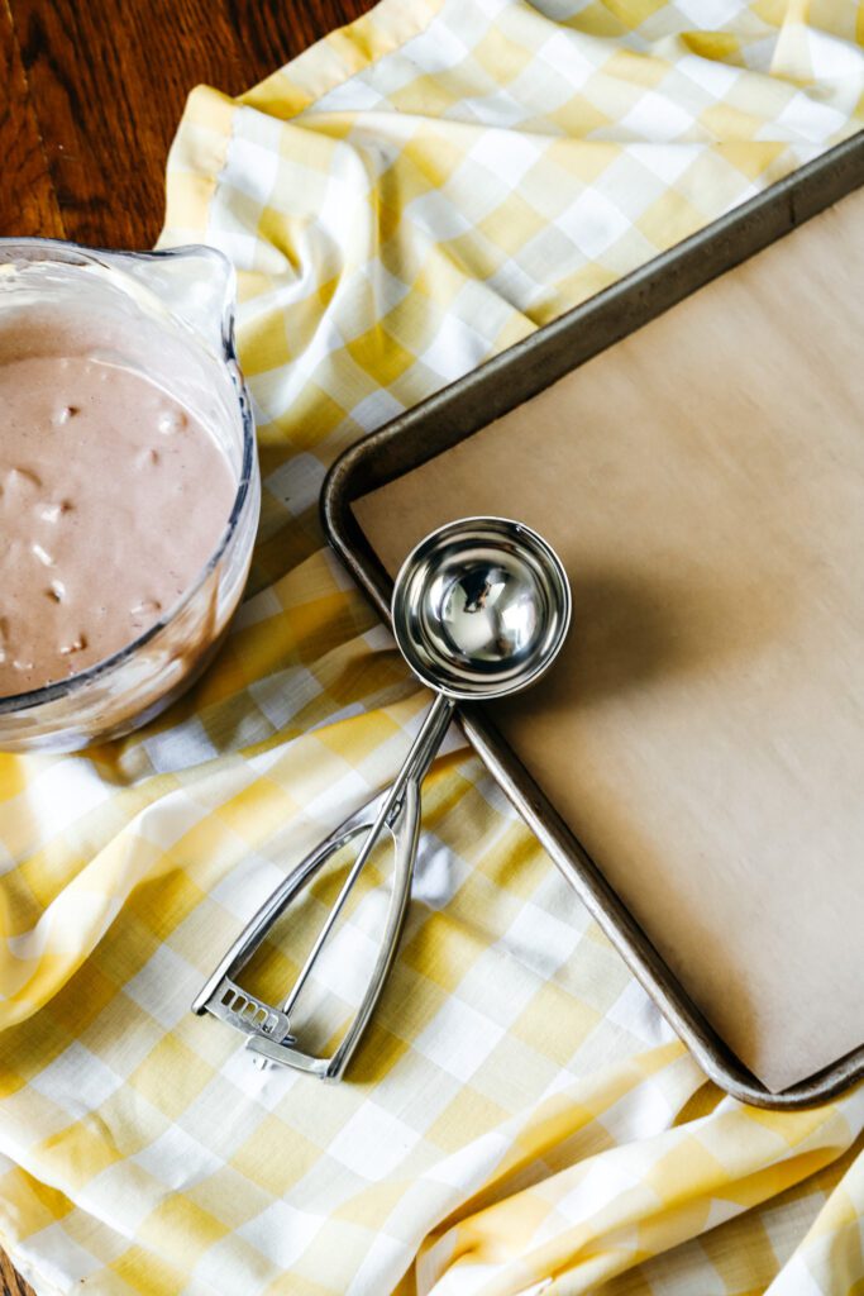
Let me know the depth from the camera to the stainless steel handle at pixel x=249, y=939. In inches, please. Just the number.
29.3

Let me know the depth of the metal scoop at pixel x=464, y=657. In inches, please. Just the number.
30.3

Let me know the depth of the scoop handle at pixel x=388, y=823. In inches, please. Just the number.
29.6

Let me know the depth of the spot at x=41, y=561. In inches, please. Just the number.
28.7

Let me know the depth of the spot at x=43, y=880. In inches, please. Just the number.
30.3

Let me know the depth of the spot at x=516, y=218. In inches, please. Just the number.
33.1

